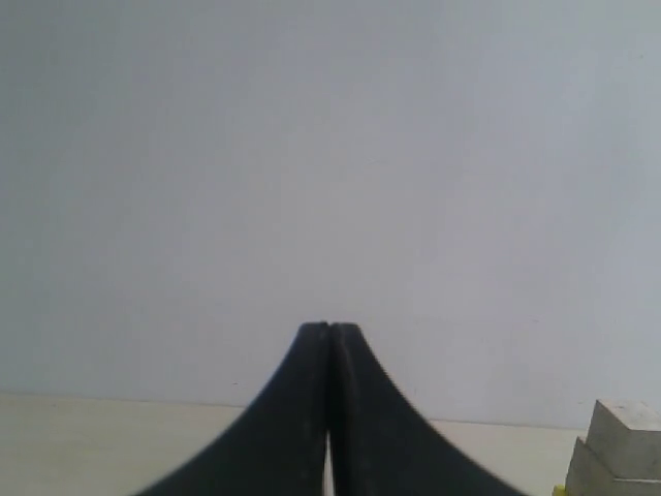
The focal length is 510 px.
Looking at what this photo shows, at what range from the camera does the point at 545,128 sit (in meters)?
0.628

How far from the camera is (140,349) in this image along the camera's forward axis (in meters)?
0.662

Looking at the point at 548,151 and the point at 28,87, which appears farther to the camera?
the point at 548,151

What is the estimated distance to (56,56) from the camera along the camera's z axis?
57.4 centimetres

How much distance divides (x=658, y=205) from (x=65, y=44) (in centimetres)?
74.5

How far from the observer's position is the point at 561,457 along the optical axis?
68.1cm

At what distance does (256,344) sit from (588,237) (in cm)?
45.6

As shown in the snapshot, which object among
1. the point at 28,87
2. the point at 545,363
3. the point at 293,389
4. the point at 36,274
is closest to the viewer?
the point at 293,389

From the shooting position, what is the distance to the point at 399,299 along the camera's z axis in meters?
0.670

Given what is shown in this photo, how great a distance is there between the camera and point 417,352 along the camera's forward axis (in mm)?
692

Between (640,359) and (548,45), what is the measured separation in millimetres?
452

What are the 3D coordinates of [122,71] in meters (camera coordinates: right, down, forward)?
(-0.235, -0.174, 0.583)

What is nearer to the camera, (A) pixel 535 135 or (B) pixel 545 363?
(A) pixel 535 135

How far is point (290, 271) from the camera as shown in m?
0.651

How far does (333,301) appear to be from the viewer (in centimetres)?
66.4

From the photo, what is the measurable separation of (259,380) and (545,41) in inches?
21.85

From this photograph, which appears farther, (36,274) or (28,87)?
(36,274)

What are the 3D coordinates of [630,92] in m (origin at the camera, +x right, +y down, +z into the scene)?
(0.367, -0.161, 0.625)

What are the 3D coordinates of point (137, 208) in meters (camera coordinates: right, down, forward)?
(-0.232, -0.020, 0.621)

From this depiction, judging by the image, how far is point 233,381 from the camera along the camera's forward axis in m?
0.683

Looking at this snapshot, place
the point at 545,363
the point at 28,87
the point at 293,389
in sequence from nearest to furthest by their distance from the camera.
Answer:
the point at 293,389 → the point at 28,87 → the point at 545,363

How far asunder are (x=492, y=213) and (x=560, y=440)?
34.3 cm

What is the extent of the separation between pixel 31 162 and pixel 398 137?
0.434 metres
